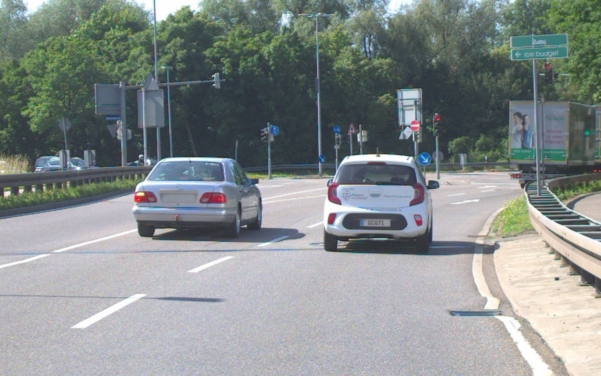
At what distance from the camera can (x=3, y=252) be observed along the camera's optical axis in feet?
70.8

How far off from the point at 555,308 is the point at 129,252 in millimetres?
9390

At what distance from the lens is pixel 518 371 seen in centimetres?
1046

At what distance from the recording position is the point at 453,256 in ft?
72.6

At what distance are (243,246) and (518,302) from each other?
8.99 metres

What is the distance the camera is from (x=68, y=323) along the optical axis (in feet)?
42.5

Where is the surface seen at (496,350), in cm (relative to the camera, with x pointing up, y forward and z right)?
(-124, 1163, 151)

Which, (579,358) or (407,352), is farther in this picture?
(407,352)

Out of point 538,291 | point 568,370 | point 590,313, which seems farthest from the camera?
point 538,291

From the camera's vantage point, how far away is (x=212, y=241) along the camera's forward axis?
24.8 metres

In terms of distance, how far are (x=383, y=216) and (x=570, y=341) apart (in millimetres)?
10459

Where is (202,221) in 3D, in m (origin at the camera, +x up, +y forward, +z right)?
(-0.55, 24.87, -1.62)

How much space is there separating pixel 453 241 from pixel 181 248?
16.8 ft

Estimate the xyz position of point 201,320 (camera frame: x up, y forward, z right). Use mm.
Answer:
(-1165, 13265, -875)

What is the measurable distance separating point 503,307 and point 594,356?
13.1ft

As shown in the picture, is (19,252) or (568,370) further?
(19,252)

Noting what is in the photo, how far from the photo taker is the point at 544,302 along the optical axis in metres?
14.4

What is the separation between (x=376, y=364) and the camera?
35.4 ft

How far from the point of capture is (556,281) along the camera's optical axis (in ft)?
53.9

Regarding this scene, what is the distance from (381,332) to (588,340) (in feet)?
6.20

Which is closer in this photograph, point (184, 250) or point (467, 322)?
point (467, 322)

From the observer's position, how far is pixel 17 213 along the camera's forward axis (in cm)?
3243

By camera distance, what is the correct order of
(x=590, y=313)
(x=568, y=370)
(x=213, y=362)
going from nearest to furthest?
(x=568, y=370)
(x=213, y=362)
(x=590, y=313)
